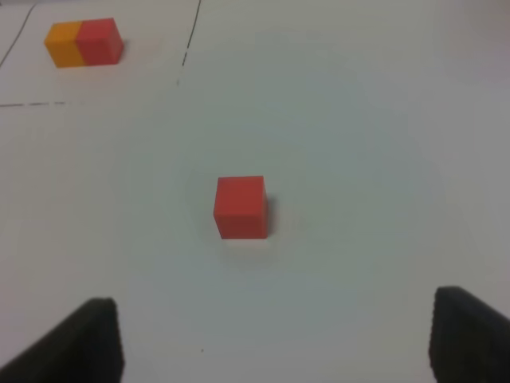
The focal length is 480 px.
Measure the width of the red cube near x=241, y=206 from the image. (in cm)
4.5 centimetres.

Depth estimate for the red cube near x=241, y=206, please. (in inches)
15.5 inches.

